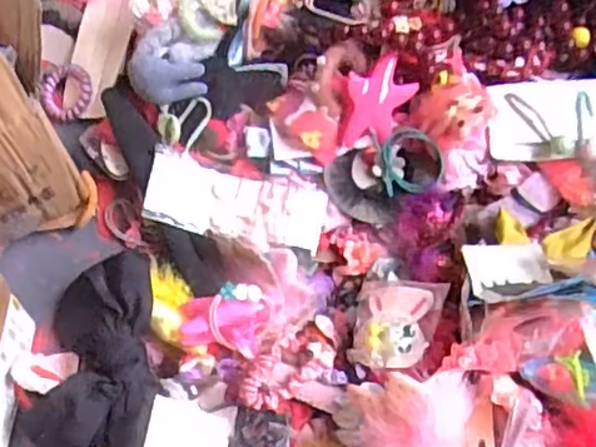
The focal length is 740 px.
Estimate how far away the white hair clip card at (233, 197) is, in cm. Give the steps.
Endpoints: (148, 180), (324, 226)
Real size ≈ 15.0 cm
Size in pixels = √((324 − 148)² + (226 − 180)²) = 182 px
Depth = focal length × real size ÷ size in pixels = 740 × 15.0 ÷ 182 = 61.0 cm
